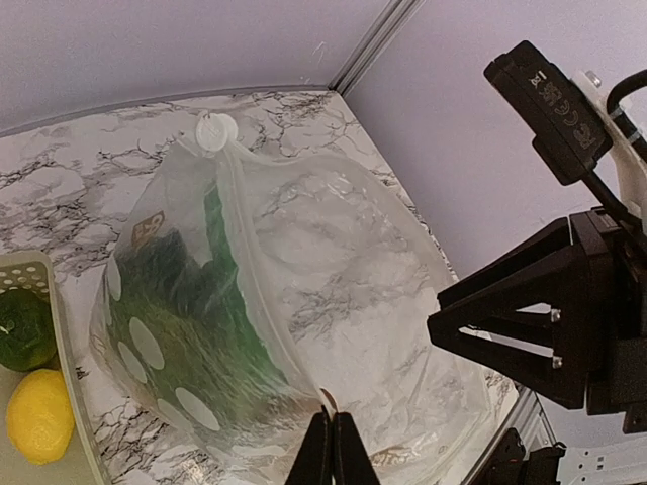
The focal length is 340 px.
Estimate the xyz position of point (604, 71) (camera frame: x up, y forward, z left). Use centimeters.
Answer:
(24.7, 32.2, -38.0)

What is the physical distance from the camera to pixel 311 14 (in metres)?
0.46

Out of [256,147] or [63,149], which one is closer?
[63,149]

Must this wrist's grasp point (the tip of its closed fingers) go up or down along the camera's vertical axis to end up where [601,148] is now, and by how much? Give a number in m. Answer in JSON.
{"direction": "up", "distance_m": 0.087}

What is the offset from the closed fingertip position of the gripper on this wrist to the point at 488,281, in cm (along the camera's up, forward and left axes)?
(3.8, 5.8, -7.5)

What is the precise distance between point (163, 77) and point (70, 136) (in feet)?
0.54

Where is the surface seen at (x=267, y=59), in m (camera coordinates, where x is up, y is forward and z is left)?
(0.319, 0.506, 0.105)

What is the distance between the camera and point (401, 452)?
1.242 ft

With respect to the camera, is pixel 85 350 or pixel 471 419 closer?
pixel 85 350

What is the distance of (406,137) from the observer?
61.3 cm

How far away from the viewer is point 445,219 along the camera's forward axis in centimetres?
60.3

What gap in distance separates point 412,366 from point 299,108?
0.46 metres

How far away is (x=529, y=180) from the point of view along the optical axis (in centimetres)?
46.8

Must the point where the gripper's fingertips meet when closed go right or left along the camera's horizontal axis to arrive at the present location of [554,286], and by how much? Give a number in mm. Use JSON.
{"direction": "right", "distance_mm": 74}

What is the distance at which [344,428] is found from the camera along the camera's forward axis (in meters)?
0.08

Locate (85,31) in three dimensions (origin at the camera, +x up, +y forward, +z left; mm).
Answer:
(257, 274, 289)

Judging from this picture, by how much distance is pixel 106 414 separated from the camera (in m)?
0.25

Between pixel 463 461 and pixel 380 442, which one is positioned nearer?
pixel 380 442

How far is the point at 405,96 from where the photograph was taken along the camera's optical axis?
58.3 cm

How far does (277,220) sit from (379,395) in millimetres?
260

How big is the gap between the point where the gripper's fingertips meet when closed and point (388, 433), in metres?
0.35

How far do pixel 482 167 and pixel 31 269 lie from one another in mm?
611

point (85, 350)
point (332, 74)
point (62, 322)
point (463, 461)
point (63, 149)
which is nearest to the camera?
point (62, 322)

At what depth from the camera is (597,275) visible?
8.5 centimetres

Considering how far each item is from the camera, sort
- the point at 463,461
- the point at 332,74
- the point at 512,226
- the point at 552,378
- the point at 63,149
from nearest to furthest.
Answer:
1. the point at 552,378
2. the point at 63,149
3. the point at 463,461
4. the point at 512,226
5. the point at 332,74

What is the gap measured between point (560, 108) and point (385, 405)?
39.5 cm

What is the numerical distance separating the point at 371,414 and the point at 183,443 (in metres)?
0.22
